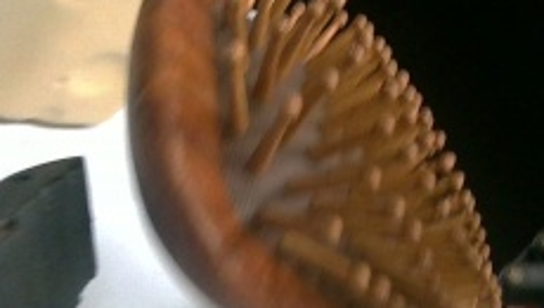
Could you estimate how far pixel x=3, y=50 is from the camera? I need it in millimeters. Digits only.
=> 205
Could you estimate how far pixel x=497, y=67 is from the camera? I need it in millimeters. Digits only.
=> 1083
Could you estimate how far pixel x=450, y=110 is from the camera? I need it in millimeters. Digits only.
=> 1143
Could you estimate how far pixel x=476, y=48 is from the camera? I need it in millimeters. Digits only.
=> 1105
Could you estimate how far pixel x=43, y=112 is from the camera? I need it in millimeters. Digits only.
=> 238
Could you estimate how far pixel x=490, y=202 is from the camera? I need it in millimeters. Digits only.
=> 1101
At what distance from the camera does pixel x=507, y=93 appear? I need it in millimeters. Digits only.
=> 1074
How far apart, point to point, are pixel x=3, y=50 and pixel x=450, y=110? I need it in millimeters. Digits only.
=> 1069
